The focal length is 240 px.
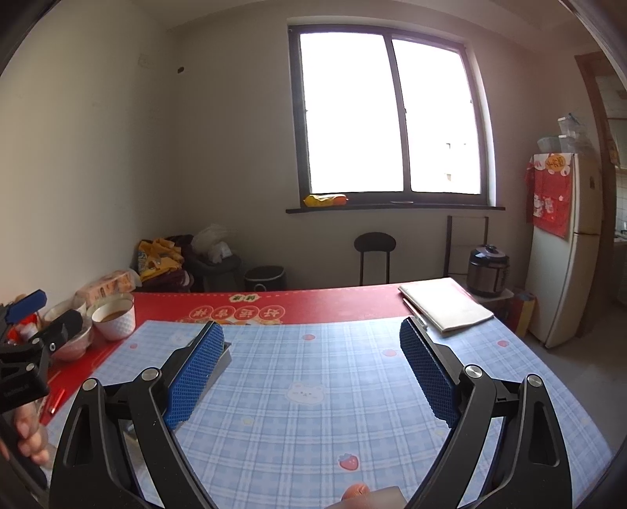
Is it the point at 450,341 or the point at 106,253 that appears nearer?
the point at 450,341

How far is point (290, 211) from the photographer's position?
1.392 m

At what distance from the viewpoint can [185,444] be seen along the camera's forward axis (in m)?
0.242

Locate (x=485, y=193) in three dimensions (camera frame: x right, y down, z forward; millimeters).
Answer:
(1333, -505, 1424)

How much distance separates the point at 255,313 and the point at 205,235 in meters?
0.786

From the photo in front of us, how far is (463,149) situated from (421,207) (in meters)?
0.657

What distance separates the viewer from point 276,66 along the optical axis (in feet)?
3.805

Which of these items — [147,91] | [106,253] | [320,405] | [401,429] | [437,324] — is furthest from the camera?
[147,91]

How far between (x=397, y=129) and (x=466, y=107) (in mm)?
683

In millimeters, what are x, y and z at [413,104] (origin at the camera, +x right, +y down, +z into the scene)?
(722, -1082, 1315)

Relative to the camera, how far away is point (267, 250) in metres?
1.473

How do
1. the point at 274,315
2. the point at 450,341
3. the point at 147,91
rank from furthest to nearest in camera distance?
the point at 147,91 > the point at 274,315 > the point at 450,341

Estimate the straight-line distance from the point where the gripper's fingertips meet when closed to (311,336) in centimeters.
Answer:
41.8

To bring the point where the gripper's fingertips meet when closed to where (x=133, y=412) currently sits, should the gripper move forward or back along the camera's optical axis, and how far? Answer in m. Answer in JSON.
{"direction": "back", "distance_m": 0.082}

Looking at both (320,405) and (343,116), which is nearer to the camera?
(320,405)

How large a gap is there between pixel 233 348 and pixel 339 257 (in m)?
1.061

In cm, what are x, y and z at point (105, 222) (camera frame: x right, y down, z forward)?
(-93.5, -17.4, 80.8)

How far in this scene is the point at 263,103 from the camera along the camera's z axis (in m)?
1.238

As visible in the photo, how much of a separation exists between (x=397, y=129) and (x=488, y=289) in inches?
45.60

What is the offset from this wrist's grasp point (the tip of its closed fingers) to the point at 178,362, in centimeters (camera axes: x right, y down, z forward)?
(-5.0, 0.2, -5.4)

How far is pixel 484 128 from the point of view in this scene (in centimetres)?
125.6

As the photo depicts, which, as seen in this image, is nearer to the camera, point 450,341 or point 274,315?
point 450,341

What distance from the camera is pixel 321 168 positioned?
4.836ft

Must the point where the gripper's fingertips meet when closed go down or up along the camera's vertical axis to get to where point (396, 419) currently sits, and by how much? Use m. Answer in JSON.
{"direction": "down", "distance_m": 0.198}

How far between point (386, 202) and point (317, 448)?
1.433 metres

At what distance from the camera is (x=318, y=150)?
56.79 inches

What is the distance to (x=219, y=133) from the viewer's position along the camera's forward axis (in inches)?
50.70
